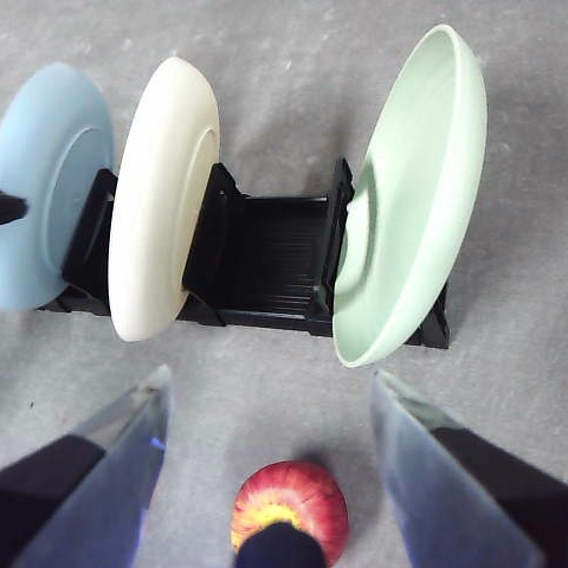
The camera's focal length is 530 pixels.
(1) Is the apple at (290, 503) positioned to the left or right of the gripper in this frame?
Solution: Right, no doubt.
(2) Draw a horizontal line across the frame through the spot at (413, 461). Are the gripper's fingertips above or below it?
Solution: The gripper's fingertips appear above the spot at (413, 461) in the frame.
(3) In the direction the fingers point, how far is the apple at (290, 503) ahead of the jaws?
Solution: It's 13.0 cm.
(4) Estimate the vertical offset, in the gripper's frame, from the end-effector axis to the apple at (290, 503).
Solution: Shift 16.2 cm down.
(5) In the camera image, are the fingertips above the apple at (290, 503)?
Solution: Yes.
